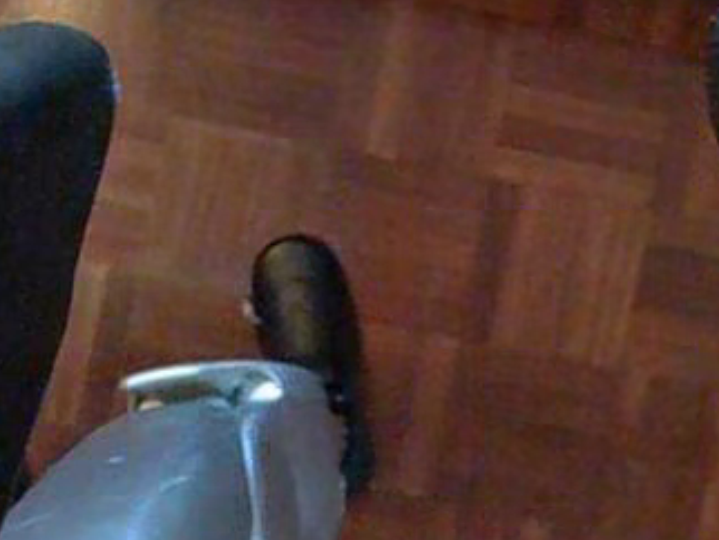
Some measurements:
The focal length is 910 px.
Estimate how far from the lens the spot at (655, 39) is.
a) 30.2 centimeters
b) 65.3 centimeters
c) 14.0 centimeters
b) 65.3 centimeters

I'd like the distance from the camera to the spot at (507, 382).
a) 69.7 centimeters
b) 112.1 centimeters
a) 69.7 centimeters

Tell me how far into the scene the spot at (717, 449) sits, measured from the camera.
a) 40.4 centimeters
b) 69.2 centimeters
b) 69.2 centimeters

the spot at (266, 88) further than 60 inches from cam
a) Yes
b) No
b) No

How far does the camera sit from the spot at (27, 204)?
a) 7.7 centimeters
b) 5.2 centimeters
a) 7.7 centimeters

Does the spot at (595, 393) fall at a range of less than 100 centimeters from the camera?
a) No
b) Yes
b) Yes

